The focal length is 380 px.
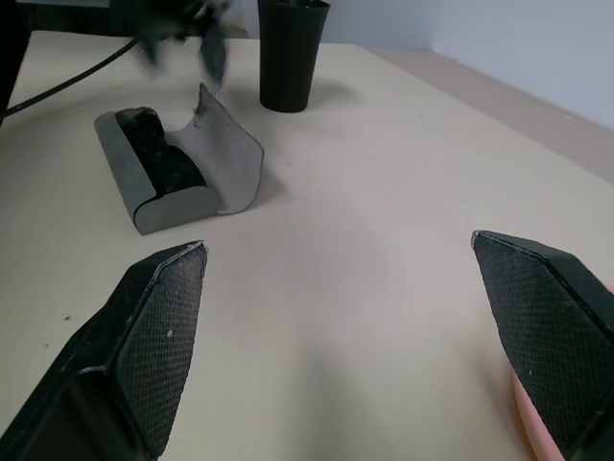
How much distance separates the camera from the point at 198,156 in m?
0.344

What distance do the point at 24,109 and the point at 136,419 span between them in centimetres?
42.2

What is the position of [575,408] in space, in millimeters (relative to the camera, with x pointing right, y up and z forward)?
(46, -30, 64)

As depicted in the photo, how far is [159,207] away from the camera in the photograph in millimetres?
260

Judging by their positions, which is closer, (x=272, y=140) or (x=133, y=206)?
(x=133, y=206)

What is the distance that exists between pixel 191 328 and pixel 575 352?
0.076 metres

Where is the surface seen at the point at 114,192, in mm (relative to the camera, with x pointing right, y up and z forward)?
(-148, 29, 295)

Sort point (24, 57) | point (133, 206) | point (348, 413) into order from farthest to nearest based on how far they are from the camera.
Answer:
point (24, 57) > point (133, 206) > point (348, 413)

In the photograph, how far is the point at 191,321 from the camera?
88 millimetres

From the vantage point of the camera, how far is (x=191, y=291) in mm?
89

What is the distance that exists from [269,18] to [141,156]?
210 mm

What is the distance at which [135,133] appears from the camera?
31.3 cm

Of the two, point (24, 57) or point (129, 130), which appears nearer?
point (129, 130)

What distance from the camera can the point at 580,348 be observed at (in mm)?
63

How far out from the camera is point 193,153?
34.8 centimetres

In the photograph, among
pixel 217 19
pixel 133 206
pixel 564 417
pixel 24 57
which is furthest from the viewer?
pixel 24 57

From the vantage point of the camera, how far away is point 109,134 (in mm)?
315

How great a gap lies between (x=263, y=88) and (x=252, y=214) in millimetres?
224

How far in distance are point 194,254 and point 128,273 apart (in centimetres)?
2.0

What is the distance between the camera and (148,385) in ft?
0.211

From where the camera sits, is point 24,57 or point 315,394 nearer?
point 315,394

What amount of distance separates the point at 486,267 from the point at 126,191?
0.809 ft

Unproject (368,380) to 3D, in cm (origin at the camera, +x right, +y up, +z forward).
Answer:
(3.4, -8.0, 19.9)
